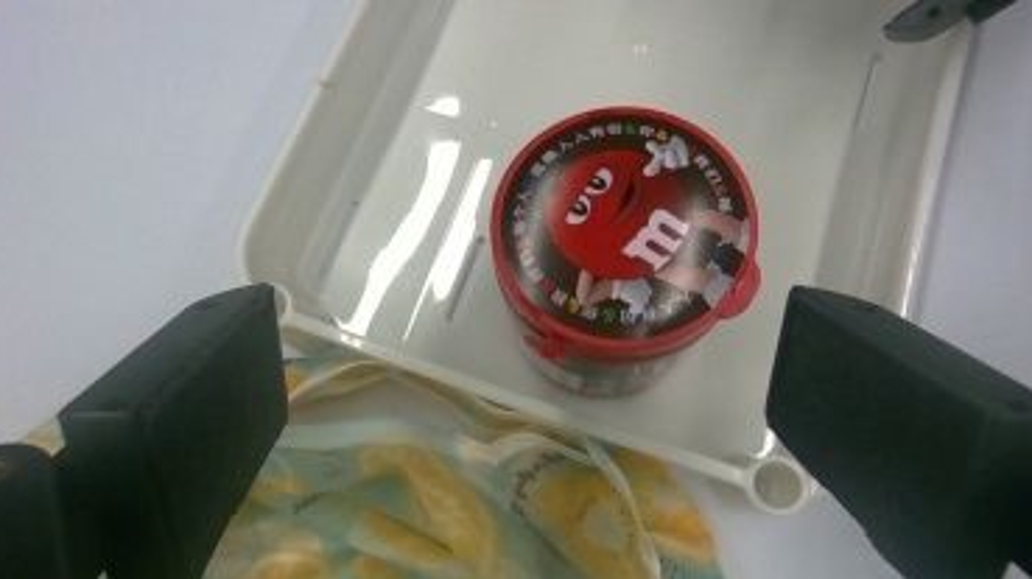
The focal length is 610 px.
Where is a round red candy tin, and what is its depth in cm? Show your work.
Position in the image: (625, 216)
Edges: (505, 290), (751, 198)
Size in the image = √((751 - 505)² + (290 - 198)²) = 263 px
Physical size ≈ 6.4 cm
Distance from the camera = focal length · physical size / size in the image = 610 · 6.4 / 263 = 14.8 cm
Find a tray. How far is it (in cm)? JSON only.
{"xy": [451, 76], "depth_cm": 26.0}
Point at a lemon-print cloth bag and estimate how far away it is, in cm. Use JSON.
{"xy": [454, 538], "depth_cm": 15.0}
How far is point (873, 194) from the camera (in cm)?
21.8
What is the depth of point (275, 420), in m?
0.10
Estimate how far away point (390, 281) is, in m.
0.24
